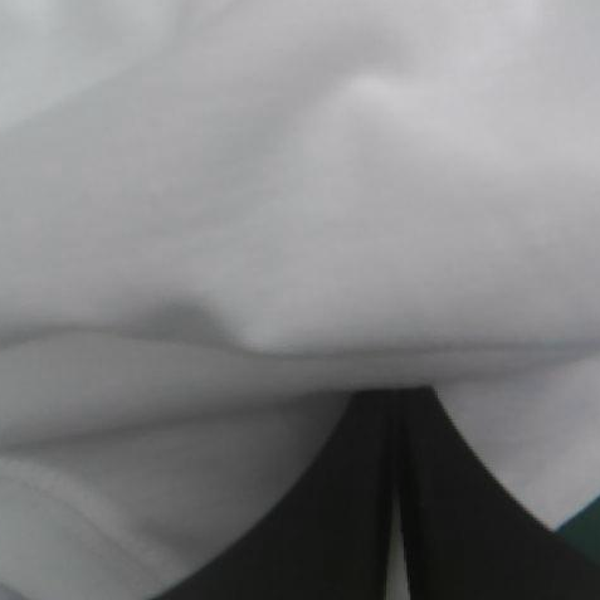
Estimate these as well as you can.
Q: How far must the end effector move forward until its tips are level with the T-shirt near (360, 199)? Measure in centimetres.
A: 0.9 centimetres
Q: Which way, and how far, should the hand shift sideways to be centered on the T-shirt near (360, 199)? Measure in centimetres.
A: 0.5 centimetres to the left
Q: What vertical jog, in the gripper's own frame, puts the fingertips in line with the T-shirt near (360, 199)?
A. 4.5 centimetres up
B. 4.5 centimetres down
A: A. 4.5 centimetres up
